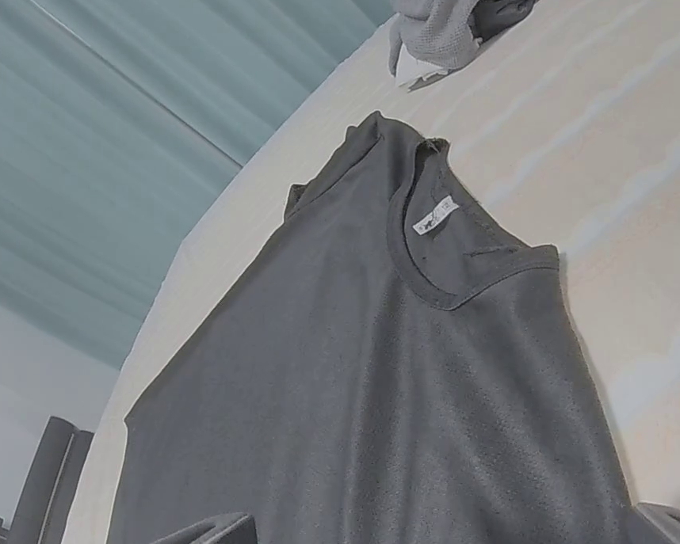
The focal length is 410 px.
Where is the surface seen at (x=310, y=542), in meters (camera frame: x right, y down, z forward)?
(-0.020, 0.135, 0.185)

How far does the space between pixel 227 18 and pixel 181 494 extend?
1.592 meters

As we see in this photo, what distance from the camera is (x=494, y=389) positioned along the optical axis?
0.504 feet

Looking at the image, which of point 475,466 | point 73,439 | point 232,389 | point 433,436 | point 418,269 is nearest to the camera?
point 475,466

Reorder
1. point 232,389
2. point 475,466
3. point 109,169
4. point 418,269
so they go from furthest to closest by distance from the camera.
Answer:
point 109,169
point 232,389
point 418,269
point 475,466

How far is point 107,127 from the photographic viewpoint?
1659 millimetres

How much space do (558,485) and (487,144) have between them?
0.766 feet

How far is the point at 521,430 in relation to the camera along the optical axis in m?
0.133

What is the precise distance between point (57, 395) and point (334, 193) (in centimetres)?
255.9

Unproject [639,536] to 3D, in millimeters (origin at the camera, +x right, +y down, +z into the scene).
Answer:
(67, 61, 67)

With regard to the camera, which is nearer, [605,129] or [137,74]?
[605,129]

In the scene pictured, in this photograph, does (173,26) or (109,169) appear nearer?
(173,26)

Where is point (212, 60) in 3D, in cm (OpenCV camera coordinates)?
(-51.3, -80.6, 151.2)

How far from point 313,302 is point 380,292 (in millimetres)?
82

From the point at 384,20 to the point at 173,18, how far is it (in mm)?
788

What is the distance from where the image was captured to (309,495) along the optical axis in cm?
20.6

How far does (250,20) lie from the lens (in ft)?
4.681

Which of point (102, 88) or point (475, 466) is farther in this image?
point (102, 88)

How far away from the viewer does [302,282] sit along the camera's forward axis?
368 mm

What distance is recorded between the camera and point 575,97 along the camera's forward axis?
0.225m

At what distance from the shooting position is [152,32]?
1.439 meters

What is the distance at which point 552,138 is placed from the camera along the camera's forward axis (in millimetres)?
221

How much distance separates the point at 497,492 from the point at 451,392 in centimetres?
5.2
